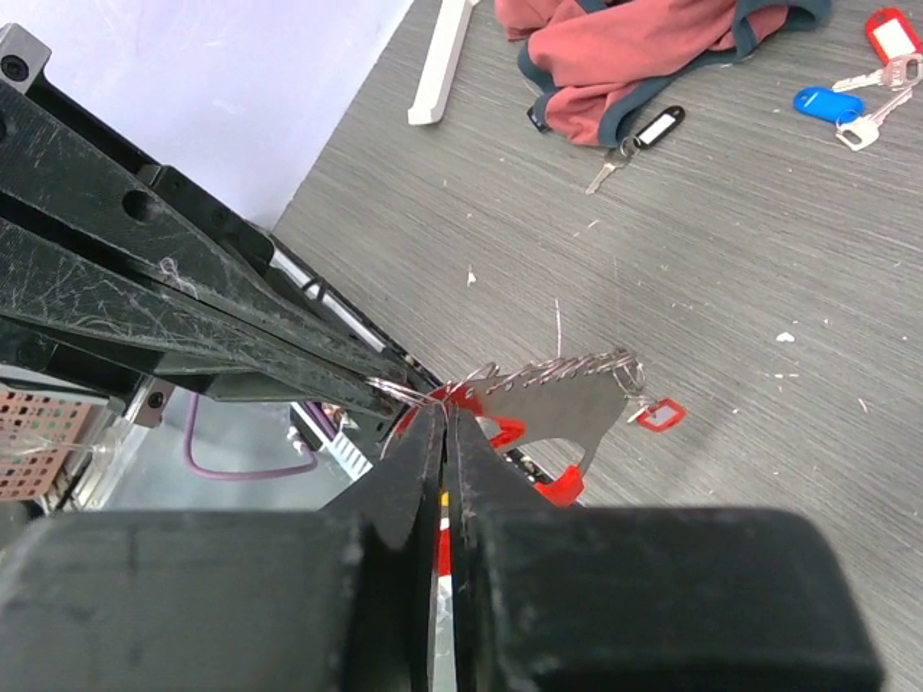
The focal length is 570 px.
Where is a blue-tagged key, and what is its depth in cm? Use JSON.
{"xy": [818, 101], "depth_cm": 42.1}
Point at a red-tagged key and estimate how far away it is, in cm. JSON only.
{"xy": [891, 36], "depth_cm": 40.3}
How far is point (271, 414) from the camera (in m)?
0.669
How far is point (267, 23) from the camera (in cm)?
66.7
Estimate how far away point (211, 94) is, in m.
0.671
